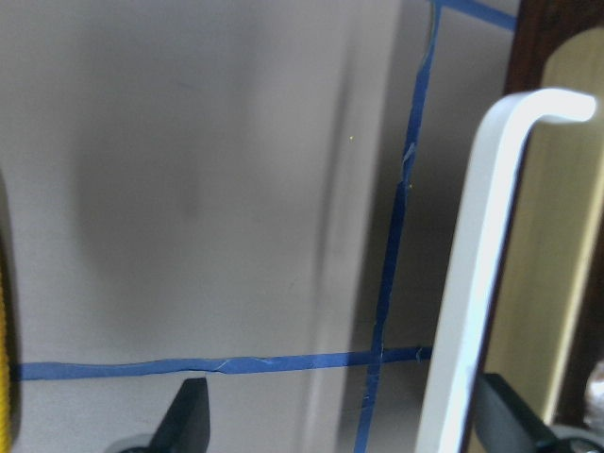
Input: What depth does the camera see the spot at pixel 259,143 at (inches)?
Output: Looks like 9.9 in.
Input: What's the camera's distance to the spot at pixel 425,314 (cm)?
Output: Roughly 32.2 cm.
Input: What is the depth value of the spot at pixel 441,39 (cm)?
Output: It's roughly 28.7 cm from the lens.
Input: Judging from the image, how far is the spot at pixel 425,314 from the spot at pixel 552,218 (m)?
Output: About 0.190 m.
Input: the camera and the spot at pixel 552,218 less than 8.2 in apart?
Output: Yep
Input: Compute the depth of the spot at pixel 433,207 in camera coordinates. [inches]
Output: The depth is 12.2 in.
